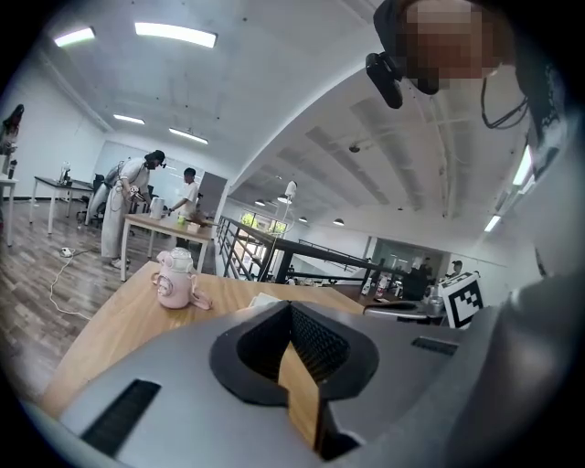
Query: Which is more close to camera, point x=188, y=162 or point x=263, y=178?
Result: point x=188, y=162
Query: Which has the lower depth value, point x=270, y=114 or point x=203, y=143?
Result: point x=270, y=114
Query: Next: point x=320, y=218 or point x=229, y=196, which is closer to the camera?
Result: point x=229, y=196
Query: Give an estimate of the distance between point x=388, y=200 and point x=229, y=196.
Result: 655 centimeters
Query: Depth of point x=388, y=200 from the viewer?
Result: 474 centimeters
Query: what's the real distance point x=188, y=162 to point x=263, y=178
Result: 310 centimeters
